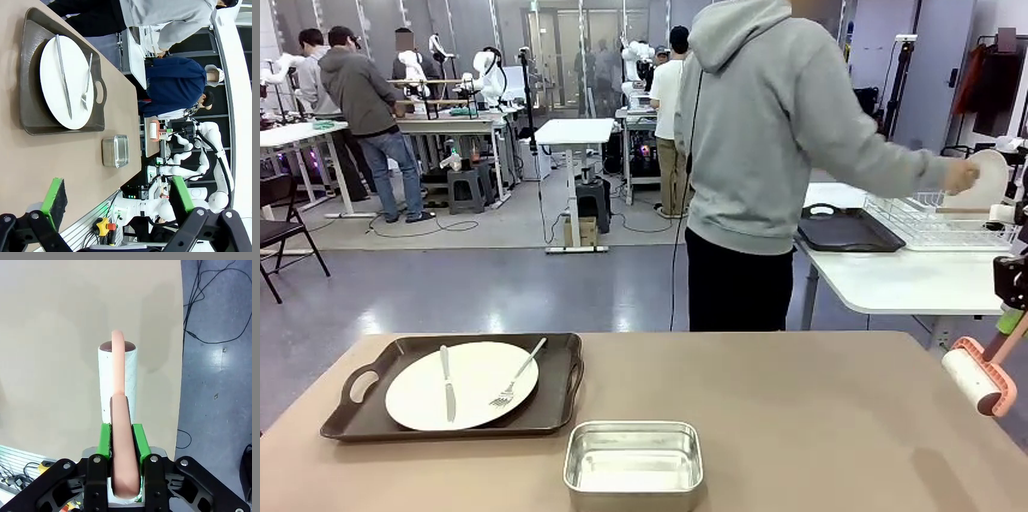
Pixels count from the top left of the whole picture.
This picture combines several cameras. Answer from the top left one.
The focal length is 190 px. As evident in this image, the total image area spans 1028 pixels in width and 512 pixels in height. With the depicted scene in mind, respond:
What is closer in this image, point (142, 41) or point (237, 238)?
point (237, 238)

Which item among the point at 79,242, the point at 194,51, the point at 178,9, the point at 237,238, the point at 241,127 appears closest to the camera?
the point at 237,238

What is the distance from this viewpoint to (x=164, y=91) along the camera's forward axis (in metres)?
2.024

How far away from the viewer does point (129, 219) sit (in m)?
1.116

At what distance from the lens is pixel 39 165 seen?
38.0 centimetres

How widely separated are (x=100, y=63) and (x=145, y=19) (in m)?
0.543

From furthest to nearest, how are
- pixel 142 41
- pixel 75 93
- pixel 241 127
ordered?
1. pixel 241 127
2. pixel 142 41
3. pixel 75 93

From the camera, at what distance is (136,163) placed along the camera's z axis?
1189mm

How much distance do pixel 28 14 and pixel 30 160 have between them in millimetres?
318

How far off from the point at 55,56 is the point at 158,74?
1734 mm

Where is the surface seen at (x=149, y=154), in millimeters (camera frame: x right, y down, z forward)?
(295, 352, 2372)

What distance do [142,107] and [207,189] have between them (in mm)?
3249

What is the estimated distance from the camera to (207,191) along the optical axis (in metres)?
4.234

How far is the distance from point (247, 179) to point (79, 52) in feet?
14.111

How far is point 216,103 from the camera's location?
3873 mm

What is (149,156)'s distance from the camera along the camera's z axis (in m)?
2.304

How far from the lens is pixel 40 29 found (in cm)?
39.1

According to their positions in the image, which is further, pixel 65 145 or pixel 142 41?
pixel 142 41

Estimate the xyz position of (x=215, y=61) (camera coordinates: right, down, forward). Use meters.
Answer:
(2.130, -1.507, 3.983)

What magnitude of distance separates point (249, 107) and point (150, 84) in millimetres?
2787

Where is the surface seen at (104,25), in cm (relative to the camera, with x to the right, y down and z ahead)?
(-12.3, -59.7, 102.1)

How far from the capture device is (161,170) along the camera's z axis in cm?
222.1
